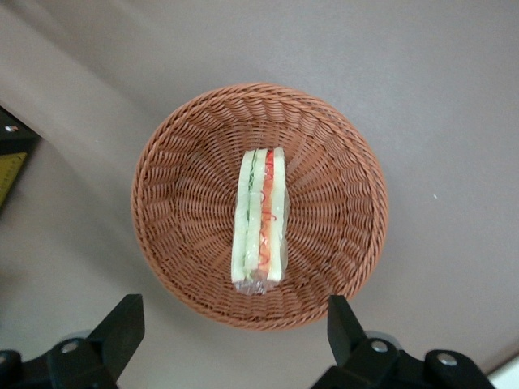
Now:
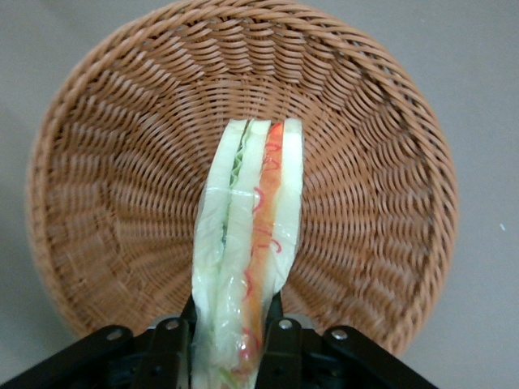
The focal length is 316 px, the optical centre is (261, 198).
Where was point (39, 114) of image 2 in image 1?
[124, 160]
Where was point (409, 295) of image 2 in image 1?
[366, 247]
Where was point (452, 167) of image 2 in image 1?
[379, 169]
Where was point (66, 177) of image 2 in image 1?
[151, 199]
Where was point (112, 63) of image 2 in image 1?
[171, 132]
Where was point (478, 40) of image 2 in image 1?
[399, 76]
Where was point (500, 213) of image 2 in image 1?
[431, 187]
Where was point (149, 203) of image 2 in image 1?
[200, 208]
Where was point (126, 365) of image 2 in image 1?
on the gripper
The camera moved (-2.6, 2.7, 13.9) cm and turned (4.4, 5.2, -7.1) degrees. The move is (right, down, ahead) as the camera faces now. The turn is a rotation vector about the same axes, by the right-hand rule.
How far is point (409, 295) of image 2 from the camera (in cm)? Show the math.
Same point in image 1: (366, 247)
Lens distortion: small
Without the rotation = (366, 247) rotated by (-4.4, -5.2, 7.1) degrees = (328, 281)
Disparity in x = 328 − 409 = -81 px
Pixels from centre = 328 − 261 = 67 px
Depth = (focal length × move right − pixels from centre × move ahead) ÷ disparity = (316 × (-2.6) − 67 × 13.9) ÷ (-81) = (-821.6 − 931.3) ÷ (-81) = -1752.9 ÷ (-81) = 21.6 cm
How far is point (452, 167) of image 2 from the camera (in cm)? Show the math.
Same point in image 1: (379, 169)
Lens distortion: small
Without the rotation = (379, 169) rotated by (-4.4, -5.2, 7.1) degrees = (348, 206)
Disparity in x = 348 − 452 = -104 px
Pixels from centre = 348 − 261 = 87 px
Depth = (focal length × move right − pixels from centre × move ahead) ÷ disparity = (316 × (-2.6) − 87 × 13.9) ÷ (-104) = (-821.6 − 1209.3) ÷ (-104) = -2030.9 ÷ (-104) = 19.5 cm
